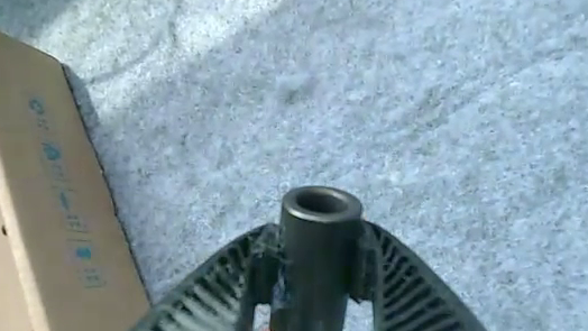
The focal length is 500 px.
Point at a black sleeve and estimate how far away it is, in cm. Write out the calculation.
Position in the image: (313, 281)
Opposite edges: (280, 264), (356, 275)
Span in the image = √((356 − 280)² + (275 − 264)²) = 77 px
True span ≈ 1.7 cm
Distance = focal length × true span ÷ span in the image = 500 × 1.7 ÷ 77 = 11.0 cm
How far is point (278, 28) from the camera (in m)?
0.210
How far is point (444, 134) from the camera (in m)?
0.182
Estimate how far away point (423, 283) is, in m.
0.100
